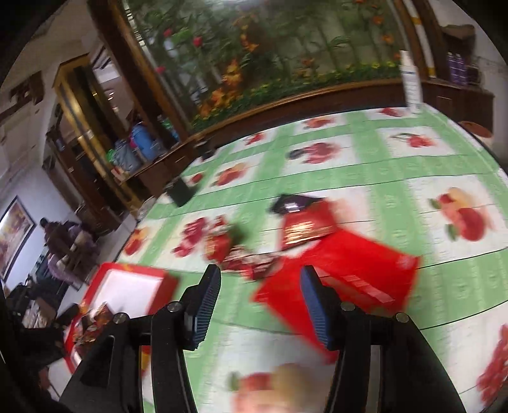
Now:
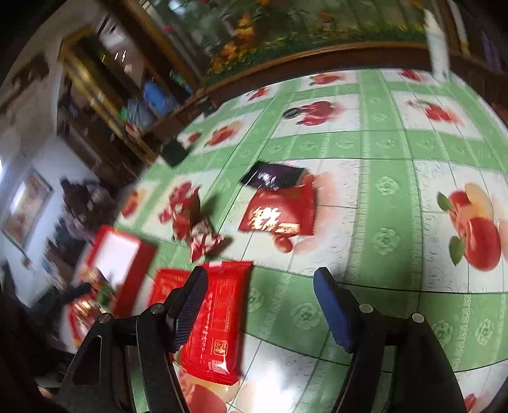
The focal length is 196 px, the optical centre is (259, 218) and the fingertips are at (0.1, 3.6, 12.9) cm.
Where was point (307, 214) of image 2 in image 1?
[336, 229]
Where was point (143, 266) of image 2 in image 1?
[167, 297]
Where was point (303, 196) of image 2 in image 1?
[332, 216]
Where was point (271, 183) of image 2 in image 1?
[300, 210]
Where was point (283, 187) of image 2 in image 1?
[310, 211]
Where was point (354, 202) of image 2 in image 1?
[370, 217]
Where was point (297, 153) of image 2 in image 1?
[312, 186]
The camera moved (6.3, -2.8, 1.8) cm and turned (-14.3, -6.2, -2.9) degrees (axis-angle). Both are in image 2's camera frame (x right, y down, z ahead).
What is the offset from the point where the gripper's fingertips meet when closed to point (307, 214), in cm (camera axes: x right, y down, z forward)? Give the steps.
Match in image 1: (336, 229)
Lens distortion: too large to triangulate
Depth: about 15.9 cm
Right of the camera = (x - centre x) * depth / focal length = (307 - 259) * 15.9 / 196 = 3.9 cm
Down from the camera = (y - centre y) * depth / focal length = (214 - 218) * 15.9 / 196 = -0.3 cm
From the fingertips = (right, down, depth) - fingertips = (3.9, -0.3, 15.9) - (0.1, 3.6, 12.9) = (3.8, -3.9, 3.0) cm
Between the fingers? no
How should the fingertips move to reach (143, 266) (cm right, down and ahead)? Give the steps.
Match in image 1: (167, 297)
Lens distortion: too large to triangulate
Depth: about 23.4 cm
Right of the camera: about -16.3 cm
Down from the camera: about 6.7 cm
From the fingertips = (right, down, depth) - fingertips = (-16.3, 6.7, 23.4) - (0.1, 3.6, 12.9) = (-16.4, 3.1, 10.5) cm
Between the fingers? no
